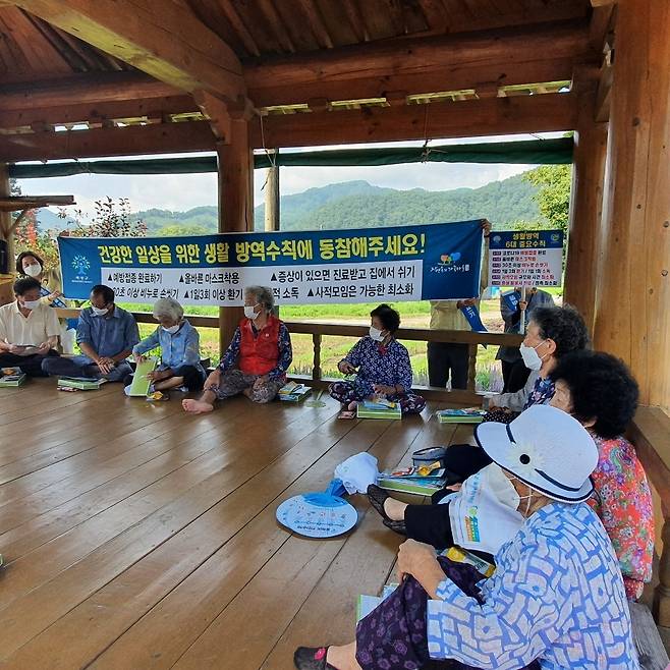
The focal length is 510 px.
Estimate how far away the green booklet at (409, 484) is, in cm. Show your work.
Endpoints: (375, 482), (442, 486)
Actual size ≈ 33.0 cm
Size in the image = √((442 - 375)² + (486 - 482)²) = 67 px
Distance = focal length × actual size / size in the image = 510 × 33.0 / 67 = 251.2 cm
